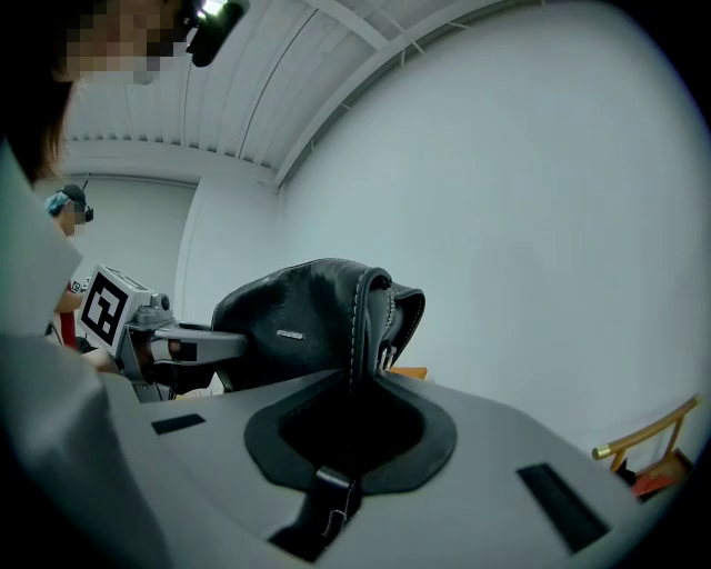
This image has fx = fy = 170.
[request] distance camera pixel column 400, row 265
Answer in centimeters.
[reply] 59.0 cm
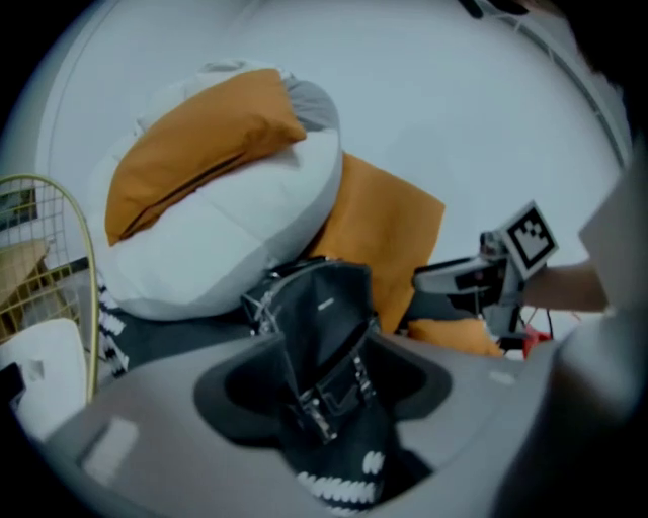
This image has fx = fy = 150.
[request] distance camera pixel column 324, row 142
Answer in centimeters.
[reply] 24.1 cm
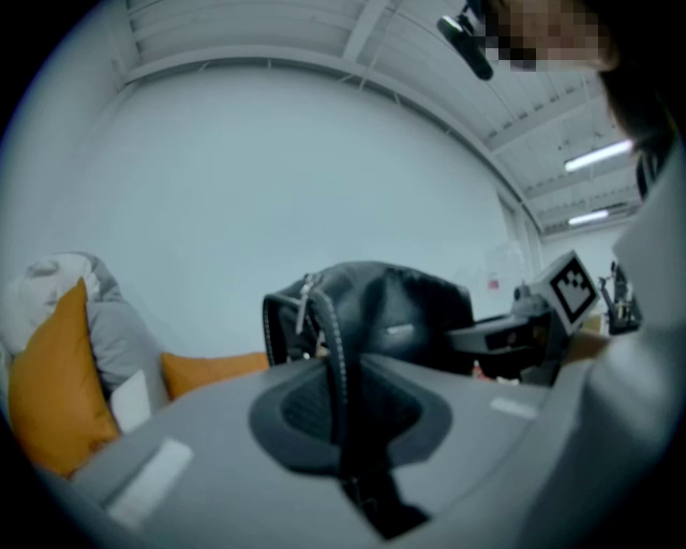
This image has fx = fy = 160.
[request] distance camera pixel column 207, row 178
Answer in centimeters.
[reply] 45.5 cm
